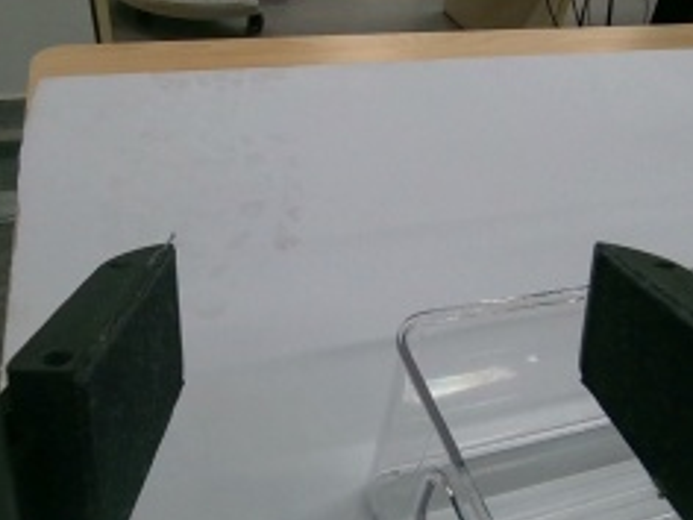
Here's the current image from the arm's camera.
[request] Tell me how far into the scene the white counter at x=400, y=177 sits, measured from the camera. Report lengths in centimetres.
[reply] 35.1 centimetres.
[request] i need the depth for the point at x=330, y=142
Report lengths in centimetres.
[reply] 37.0 centimetres.
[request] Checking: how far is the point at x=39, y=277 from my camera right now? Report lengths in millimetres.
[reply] 265 millimetres.
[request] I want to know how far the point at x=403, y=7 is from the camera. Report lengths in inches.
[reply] 83.1 inches.
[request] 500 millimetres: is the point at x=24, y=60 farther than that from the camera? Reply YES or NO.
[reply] YES.
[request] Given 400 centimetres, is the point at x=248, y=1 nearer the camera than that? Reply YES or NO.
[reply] YES.
